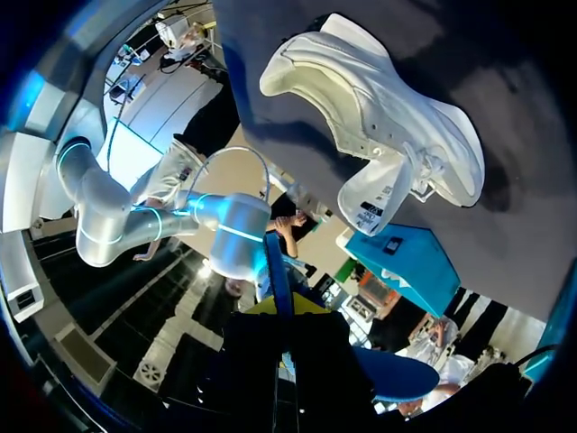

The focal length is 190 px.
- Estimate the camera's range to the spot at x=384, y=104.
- 0.12 m, roughly.
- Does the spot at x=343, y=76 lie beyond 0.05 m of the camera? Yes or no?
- yes
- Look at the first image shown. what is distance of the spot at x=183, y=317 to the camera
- Roughly 4.32 m.
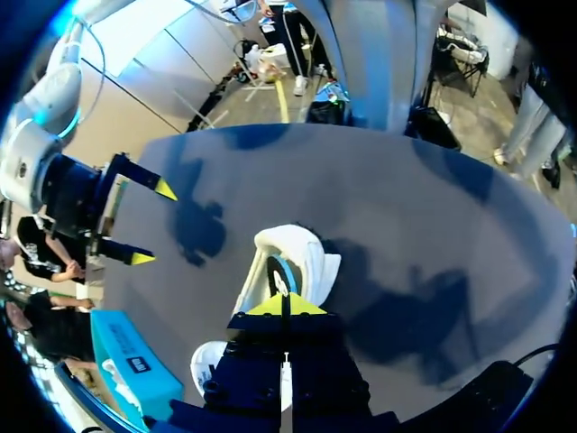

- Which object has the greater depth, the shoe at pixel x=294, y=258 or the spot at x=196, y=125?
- My answer is the spot at x=196, y=125.
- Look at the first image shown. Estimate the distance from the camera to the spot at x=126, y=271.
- I'd say 3.77 m.
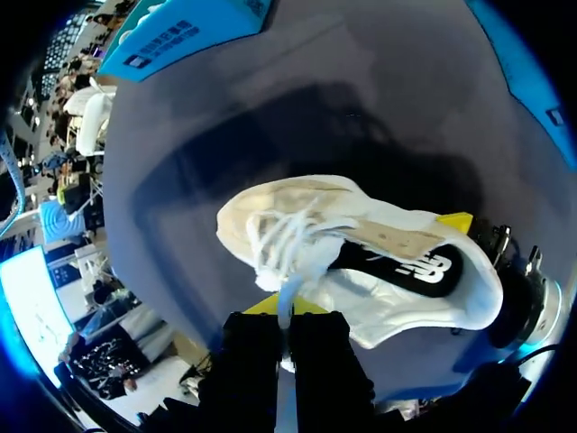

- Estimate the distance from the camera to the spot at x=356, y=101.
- 0.17 m.
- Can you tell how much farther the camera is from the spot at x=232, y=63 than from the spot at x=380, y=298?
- The gap is 0.05 m.
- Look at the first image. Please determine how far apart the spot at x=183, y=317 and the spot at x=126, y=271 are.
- Somewhere around 2.10 m.
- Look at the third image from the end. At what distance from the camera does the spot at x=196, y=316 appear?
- 4.72 m.
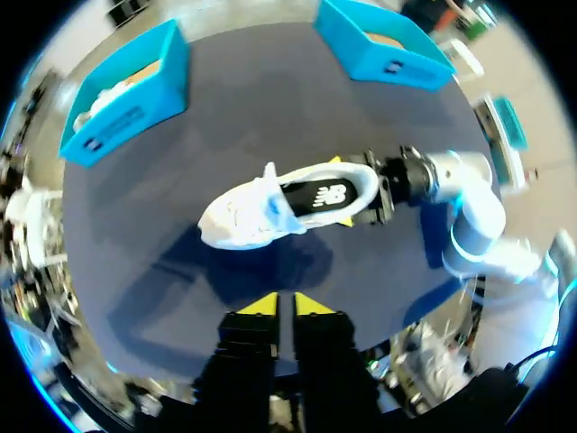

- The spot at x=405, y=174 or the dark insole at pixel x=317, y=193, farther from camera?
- I'd go with the dark insole at pixel x=317, y=193.
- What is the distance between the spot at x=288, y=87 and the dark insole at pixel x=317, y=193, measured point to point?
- About 0.27 m apart.
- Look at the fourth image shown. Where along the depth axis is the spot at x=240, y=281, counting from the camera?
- Roughly 0.34 m from the viewpoint.
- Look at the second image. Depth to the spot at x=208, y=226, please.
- It's 0.35 m away.
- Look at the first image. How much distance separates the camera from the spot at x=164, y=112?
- Maybe 1.73 m.
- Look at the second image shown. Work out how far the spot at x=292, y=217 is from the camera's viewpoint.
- I'd say 0.29 m.
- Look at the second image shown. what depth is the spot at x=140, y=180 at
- Approximately 0.18 m.
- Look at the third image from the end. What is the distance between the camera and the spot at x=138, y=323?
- About 0.38 m from the camera.
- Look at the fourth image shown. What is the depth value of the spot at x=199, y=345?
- 0.32 m, roughly.
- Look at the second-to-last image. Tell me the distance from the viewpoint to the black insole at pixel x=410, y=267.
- Depth: 0.15 m.
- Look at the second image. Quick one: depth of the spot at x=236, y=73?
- It's roughly 1.84 m from the lens.
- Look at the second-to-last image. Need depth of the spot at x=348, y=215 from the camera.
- Roughly 0.13 m.
